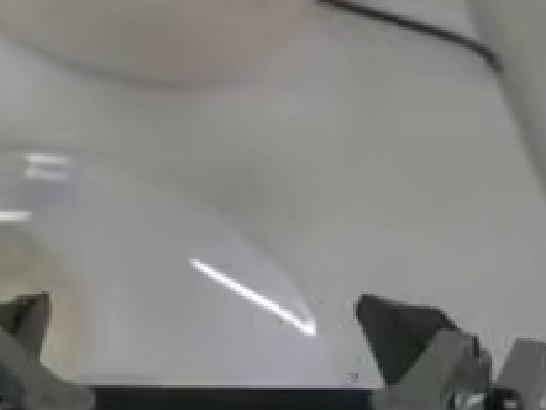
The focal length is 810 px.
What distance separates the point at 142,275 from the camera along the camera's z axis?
1.326 ft

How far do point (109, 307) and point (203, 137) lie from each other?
120mm

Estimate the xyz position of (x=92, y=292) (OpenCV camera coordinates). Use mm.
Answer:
(-89, 42, 391)

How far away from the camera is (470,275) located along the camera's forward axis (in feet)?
1.641

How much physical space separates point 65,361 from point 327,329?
0.448ft

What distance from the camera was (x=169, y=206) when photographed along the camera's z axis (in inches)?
16.60

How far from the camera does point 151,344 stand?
394 mm

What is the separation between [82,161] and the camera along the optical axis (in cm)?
41.8

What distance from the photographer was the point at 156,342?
1.299 feet

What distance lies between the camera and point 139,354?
39.0cm

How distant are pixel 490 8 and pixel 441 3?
4.2 centimetres

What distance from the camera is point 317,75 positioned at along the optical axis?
0.520m

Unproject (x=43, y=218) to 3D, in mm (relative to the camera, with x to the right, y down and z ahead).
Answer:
(-114, 7, 390)

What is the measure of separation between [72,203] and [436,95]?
271mm

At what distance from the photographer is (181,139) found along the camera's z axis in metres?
0.458

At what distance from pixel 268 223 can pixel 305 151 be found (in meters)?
0.057

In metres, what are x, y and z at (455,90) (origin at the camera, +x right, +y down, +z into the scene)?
(0.122, -0.079, 0.565)

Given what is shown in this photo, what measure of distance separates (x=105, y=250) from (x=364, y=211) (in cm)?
16.4
